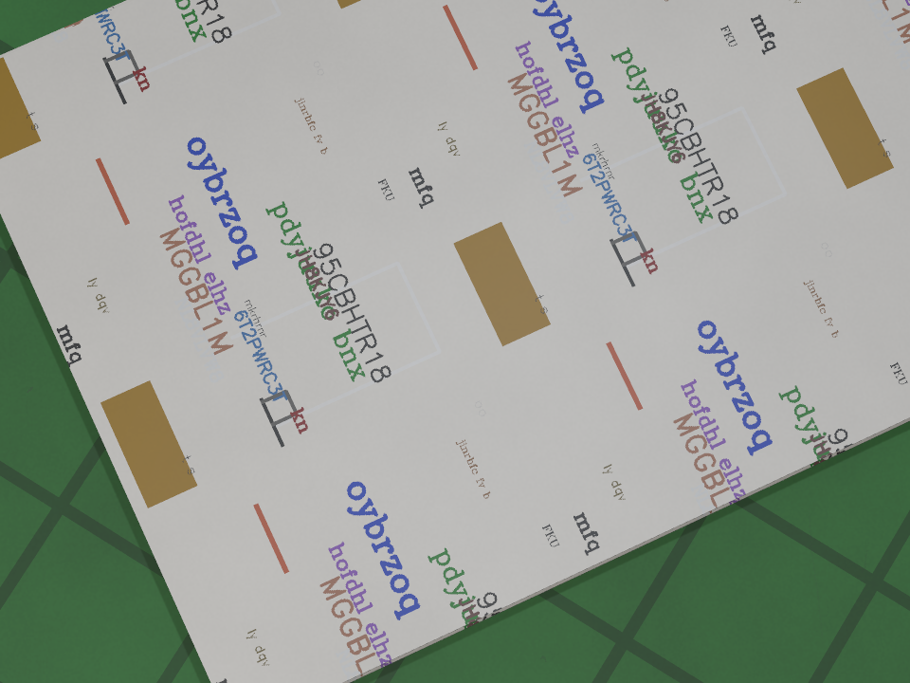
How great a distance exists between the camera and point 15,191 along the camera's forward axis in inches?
23.89

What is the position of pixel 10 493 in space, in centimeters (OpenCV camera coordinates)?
(-9.9, 3.4, 60.5)

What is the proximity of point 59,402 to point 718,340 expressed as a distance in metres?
0.15

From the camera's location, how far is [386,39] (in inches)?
24.23

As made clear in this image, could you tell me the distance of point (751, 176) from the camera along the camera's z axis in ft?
2.01

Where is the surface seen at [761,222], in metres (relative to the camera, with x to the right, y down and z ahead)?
(0.069, -0.027, 0.610)

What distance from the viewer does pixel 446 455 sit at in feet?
1.96

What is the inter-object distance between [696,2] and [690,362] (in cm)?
8.4

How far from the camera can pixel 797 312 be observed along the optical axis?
0.61m

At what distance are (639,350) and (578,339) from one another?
0.01 metres

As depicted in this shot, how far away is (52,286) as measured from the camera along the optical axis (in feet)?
1.98

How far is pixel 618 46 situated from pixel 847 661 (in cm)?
14.7

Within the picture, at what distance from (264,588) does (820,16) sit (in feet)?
0.59

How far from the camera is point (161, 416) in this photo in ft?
1.96

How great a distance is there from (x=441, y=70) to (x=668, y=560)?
0.399ft

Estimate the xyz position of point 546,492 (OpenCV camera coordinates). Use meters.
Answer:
(0.020, 0.033, 0.597)

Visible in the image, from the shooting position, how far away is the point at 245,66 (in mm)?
613

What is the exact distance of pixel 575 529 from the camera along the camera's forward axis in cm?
59.6
